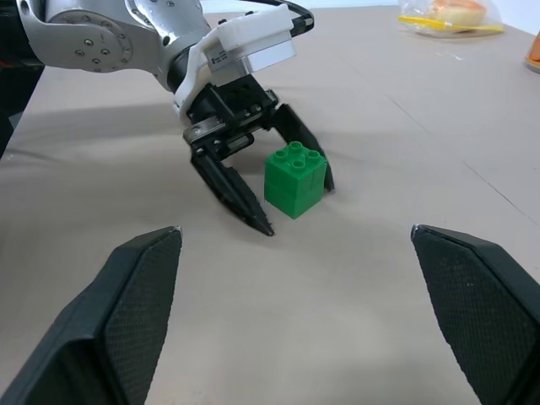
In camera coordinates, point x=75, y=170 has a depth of 27cm.
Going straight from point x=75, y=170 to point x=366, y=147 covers 25cm.
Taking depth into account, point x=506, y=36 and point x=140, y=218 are 66cm apart.
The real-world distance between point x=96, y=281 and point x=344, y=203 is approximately 20cm.
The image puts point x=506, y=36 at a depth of 55cm.
